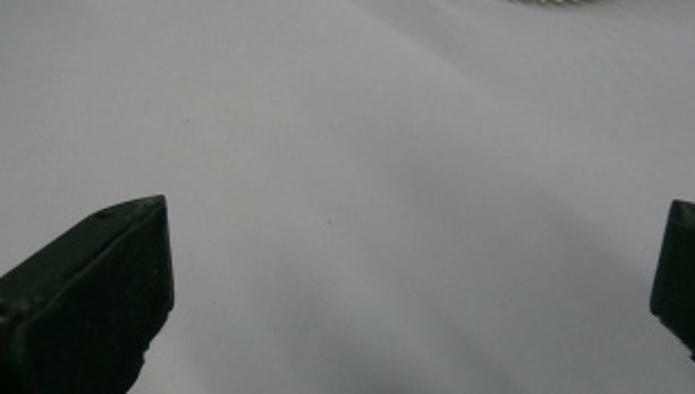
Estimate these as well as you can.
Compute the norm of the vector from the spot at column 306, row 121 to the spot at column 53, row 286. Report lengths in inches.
Approximately 5.6 inches.

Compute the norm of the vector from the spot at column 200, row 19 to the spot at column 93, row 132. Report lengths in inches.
Approximately 3.1 inches.

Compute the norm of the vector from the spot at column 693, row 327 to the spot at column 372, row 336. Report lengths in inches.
Approximately 3.3 inches.

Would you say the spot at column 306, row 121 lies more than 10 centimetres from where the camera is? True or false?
True

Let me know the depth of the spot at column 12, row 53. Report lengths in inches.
About 9.7 inches from the camera.

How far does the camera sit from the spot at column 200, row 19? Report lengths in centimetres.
It's 24.3 centimetres away.

